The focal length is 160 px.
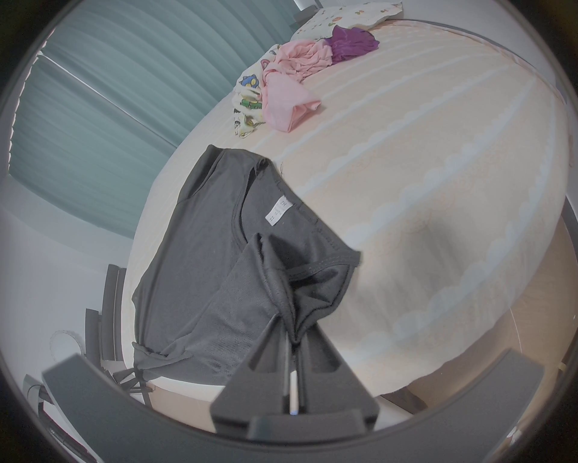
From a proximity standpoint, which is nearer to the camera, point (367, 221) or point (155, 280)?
point (367, 221)

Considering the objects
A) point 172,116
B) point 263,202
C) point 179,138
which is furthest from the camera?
point 179,138

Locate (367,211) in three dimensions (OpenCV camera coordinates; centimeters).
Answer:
(6.5, -1.7, 12.0)

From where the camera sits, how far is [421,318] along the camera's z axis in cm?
7.6

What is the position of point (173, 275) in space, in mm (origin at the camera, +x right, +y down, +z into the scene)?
(-206, 79, 234)

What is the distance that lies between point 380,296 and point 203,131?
0.88 metres

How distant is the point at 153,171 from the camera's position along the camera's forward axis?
4.234 ft

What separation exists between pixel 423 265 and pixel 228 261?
7.29 inches

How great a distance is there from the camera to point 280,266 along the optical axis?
0.407 ft

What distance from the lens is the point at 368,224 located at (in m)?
0.12

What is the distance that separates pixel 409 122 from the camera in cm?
12.2

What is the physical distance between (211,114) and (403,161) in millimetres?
1047

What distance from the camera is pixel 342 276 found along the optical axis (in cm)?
10.7

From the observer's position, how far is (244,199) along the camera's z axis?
0.20 m

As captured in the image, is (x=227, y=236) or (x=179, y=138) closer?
(x=227, y=236)

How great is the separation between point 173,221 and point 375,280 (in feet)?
1.22

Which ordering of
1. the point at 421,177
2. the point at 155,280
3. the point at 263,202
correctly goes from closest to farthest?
1. the point at 421,177
2. the point at 263,202
3. the point at 155,280

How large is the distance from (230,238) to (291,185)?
0.322 ft

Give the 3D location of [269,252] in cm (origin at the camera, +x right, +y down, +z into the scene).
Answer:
(-1.7, 1.7, 13.2)

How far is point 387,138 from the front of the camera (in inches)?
5.18

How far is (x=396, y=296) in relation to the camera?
89 millimetres

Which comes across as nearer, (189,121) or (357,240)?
(357,240)

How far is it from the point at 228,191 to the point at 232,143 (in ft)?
0.55
